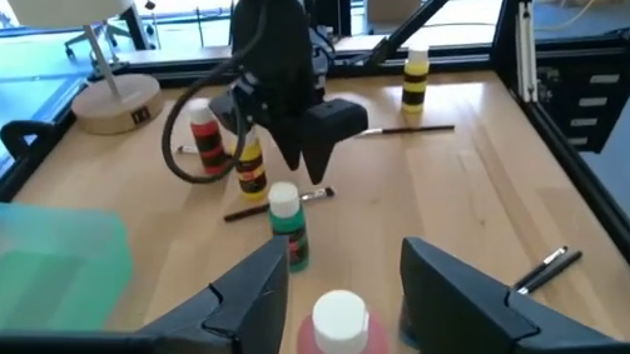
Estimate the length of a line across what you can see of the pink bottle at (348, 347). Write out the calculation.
Real size: about 4.7 cm
Opposite edges: (297, 347), (387, 347)
Apparent size = 387 - 297 = 90 px
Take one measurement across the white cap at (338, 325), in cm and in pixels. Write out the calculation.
Real size: about 2.6 cm
Opposite edges: (313, 325), (368, 325)
Apparent size = 368 - 313 = 55 px
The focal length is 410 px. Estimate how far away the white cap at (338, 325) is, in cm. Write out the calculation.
Distance = focal length * real size / apparent size = 410 * 2.6 / 55 = 19.4 cm
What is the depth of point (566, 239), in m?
0.420
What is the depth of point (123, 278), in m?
0.413
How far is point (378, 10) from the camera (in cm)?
281.1
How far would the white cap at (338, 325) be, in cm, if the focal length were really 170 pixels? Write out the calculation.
Distance = focal length * real size / apparent size = 170 * 2.6 / 55 = 8.0 cm
